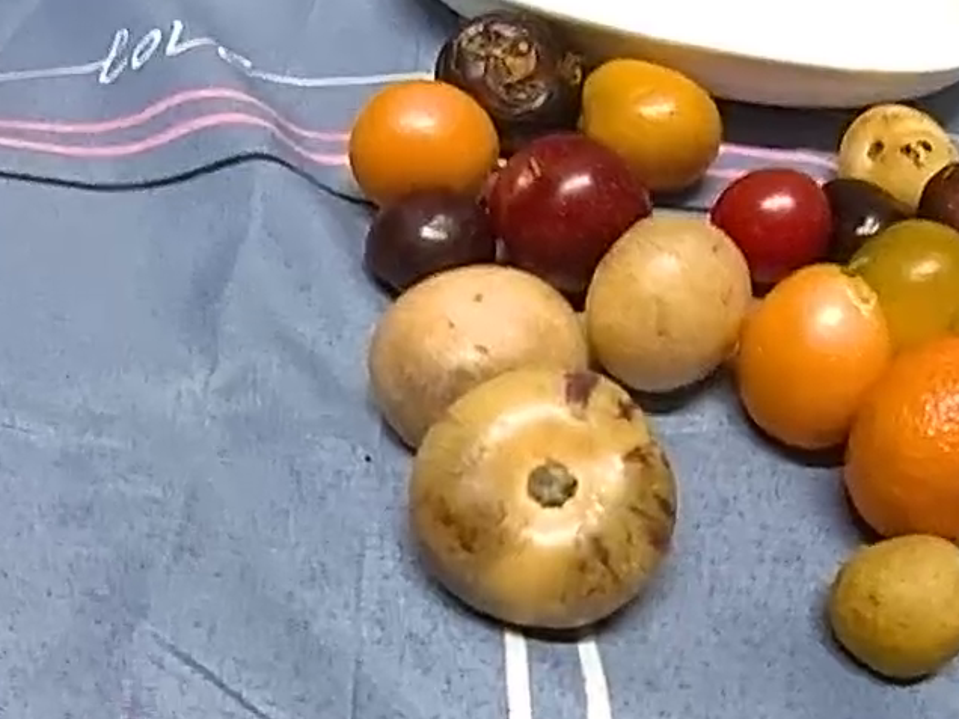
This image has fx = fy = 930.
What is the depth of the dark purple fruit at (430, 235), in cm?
21.8
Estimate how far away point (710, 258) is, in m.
0.19
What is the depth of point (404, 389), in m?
0.18
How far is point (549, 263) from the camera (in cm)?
21.1
